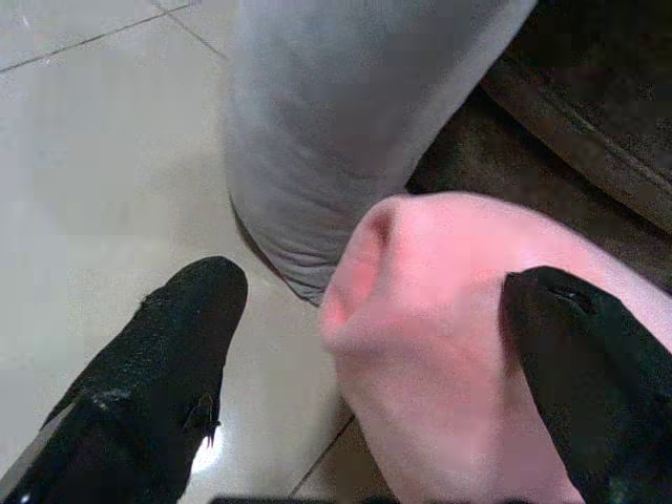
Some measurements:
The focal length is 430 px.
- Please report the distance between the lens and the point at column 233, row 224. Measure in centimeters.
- It's roughly 46.4 cm from the lens.
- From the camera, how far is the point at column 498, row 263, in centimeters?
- Maybe 11.5 cm.
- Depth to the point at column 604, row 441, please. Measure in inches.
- Depth: 2.7 in.
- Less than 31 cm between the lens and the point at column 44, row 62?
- no
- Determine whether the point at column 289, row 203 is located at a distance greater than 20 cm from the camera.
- yes
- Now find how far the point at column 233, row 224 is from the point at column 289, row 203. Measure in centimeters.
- Roughly 12.5 cm.
